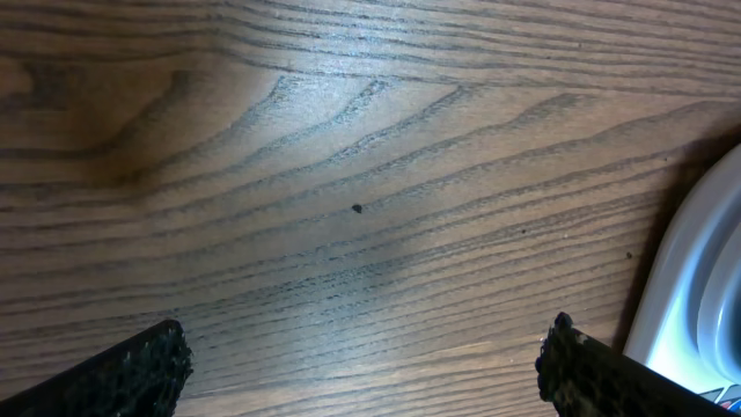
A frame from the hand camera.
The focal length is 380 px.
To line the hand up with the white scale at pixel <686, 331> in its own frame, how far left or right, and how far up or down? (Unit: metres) 0.169 m to the right, 0.075 m down
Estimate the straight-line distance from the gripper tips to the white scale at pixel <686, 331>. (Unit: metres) approx. 0.202 m
